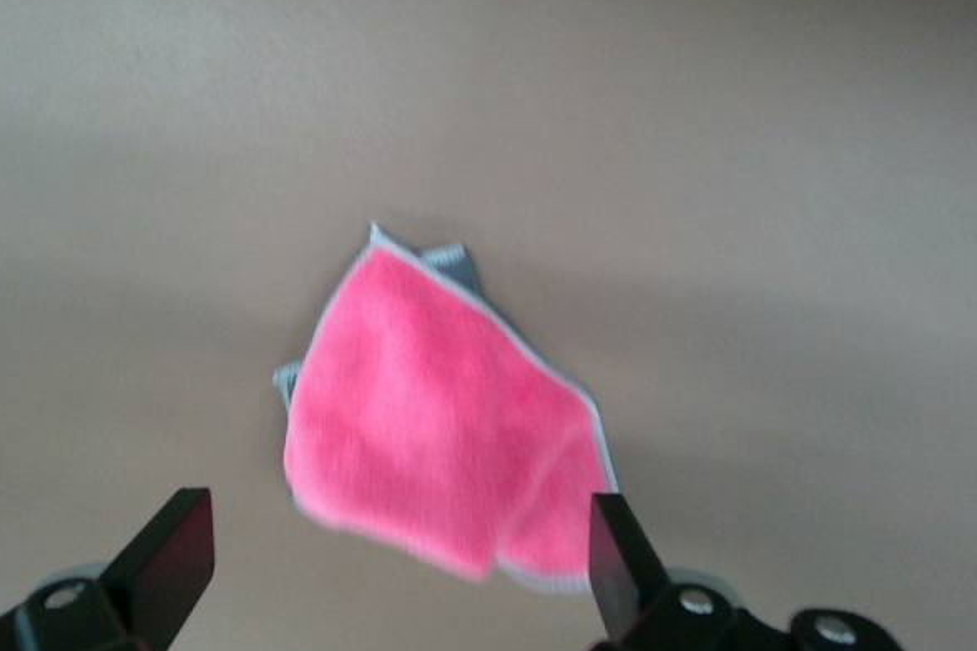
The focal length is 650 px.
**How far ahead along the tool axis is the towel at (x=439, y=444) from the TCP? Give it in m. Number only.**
0.110

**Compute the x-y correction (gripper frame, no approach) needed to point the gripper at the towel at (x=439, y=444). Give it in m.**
0.008 right, then 0.027 down

